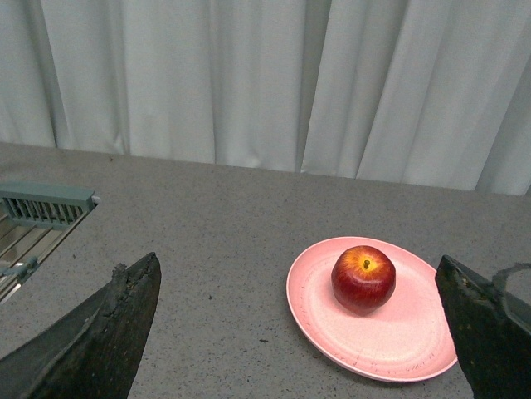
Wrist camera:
Which direction in the camera image, right or left, would you advise sending the gripper so it ends up nearer the apple near x=363, y=273? right
If the picture stays fixed, which way must the frame move to put the salmon-pink plate near x=399, y=344 in the centre, right or left? right
